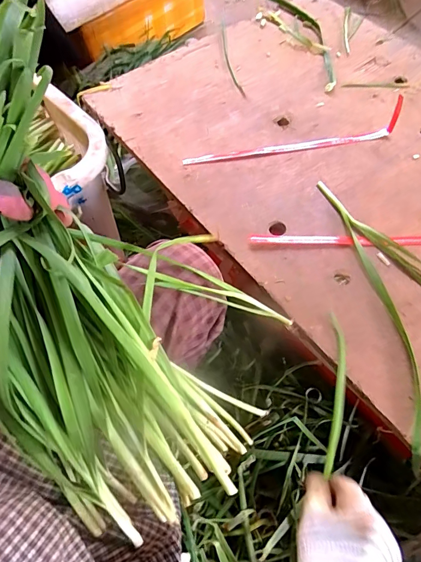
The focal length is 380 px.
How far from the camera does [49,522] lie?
11.42 inches

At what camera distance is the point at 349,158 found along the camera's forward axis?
20.68 inches

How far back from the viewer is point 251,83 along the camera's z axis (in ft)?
1.956

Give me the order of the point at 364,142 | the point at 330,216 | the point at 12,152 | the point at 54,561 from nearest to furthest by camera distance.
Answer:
1. the point at 54,561
2. the point at 12,152
3. the point at 330,216
4. the point at 364,142

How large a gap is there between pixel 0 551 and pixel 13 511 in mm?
27

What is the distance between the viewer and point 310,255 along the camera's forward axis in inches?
17.96

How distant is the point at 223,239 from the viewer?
1.521 feet

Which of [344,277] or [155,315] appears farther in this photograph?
[344,277]

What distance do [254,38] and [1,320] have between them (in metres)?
0.618

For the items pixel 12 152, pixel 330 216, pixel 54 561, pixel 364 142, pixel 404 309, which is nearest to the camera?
pixel 54 561

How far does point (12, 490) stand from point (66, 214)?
0.749ft

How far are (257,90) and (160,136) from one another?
0.574 feet

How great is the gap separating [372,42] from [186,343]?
622 mm

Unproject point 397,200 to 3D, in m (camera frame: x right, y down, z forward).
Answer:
(0.244, -0.105, 0.496)

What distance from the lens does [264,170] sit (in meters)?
0.513

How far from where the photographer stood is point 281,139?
21.21 inches

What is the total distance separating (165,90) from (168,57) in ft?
0.267

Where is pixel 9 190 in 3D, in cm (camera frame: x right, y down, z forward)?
(-16.0, -7.2, 30.4)

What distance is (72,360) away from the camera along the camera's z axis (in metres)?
0.301

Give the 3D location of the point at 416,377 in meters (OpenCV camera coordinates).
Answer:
(0.213, 0.100, 0.394)

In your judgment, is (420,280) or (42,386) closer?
(42,386)

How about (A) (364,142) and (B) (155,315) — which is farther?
(A) (364,142)

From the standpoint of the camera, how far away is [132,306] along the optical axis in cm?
29.4
